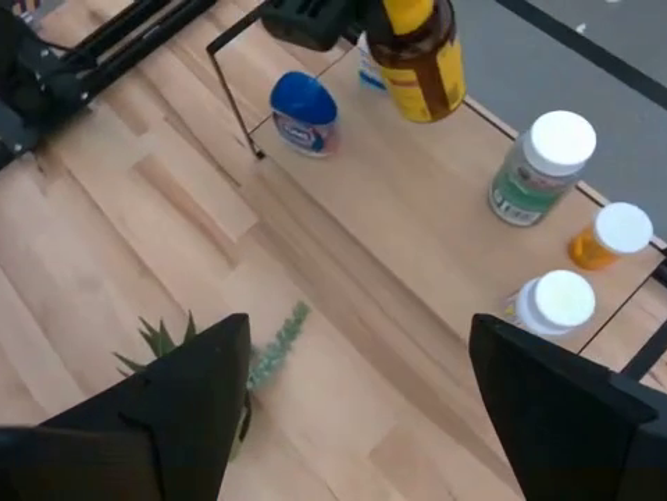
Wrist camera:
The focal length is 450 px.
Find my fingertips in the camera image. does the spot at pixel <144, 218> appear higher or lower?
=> higher
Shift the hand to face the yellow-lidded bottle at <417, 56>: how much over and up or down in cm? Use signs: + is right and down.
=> (6.0, -7.6)
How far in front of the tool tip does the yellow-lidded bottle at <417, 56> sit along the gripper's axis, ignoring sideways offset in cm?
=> 28.2
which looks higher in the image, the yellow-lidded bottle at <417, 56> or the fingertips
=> the yellow-lidded bottle at <417, 56>
